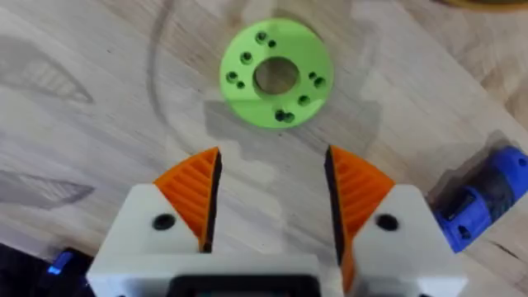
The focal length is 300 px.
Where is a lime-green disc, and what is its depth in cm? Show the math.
Pixel: (277, 38)
Endpoints: (226, 99), (325, 49)
Size in pixels = √((325 - 226)² + (99 - 49)²) = 111 px
Actual size ≈ 8.6 cm
Distance from the camera = focal length × actual size / size in pixels = 300 × 8.6 / 111 = 23.2 cm
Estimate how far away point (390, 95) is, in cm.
26.6
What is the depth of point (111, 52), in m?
0.244
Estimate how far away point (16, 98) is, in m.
0.262
